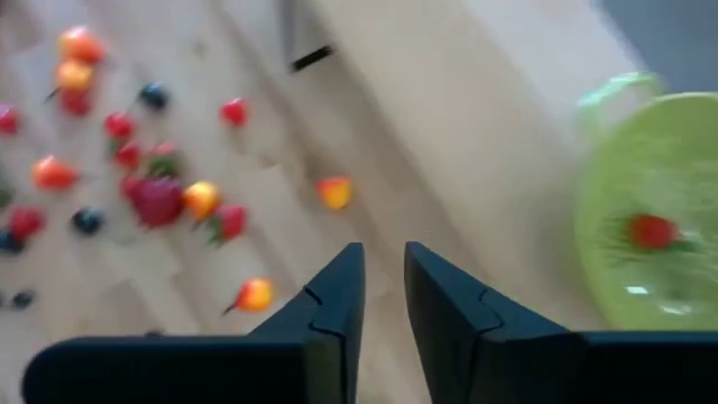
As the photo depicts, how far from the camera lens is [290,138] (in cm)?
39.0

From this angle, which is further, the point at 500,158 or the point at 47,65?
the point at 47,65

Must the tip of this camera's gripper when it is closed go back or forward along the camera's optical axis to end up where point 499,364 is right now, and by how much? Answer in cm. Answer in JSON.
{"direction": "back", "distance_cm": 5.8}

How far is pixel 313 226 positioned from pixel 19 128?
1.013 ft

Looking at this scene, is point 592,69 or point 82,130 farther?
point 82,130

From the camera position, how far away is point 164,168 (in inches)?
13.55

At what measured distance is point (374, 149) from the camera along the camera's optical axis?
397 millimetres

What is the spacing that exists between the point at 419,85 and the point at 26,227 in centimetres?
37.4

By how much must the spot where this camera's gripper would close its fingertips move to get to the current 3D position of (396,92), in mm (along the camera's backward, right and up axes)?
(-144, 17, 93)

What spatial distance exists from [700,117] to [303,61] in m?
0.34

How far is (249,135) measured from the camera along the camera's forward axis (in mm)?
386

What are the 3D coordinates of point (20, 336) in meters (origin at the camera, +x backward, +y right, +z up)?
(-0.333, -0.308, -0.124)

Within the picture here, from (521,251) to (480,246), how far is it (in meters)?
0.03

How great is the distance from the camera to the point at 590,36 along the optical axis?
27.6 centimetres

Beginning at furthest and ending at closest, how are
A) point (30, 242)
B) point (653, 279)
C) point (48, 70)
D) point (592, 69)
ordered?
1. point (48, 70)
2. point (30, 242)
3. point (592, 69)
4. point (653, 279)

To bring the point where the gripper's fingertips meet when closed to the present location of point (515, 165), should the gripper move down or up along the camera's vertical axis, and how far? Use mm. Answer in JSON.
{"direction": "up", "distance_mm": 43}

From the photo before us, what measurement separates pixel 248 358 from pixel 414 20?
27.5 centimetres

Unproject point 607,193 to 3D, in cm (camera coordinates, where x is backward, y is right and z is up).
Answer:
(-24.2, 16.8, 0.5)

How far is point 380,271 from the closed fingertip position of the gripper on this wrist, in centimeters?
27.4

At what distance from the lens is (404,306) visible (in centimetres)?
37.3

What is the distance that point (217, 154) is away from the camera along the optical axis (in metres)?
0.38

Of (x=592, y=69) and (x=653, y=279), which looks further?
(x=592, y=69)

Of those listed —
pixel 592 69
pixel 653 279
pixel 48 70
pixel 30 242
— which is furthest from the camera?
pixel 48 70

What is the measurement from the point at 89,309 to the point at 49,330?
0.121ft

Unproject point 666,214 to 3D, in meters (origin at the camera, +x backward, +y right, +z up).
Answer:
(-0.242, 0.208, -0.010)

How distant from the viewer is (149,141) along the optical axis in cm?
37.4

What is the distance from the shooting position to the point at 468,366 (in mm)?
62
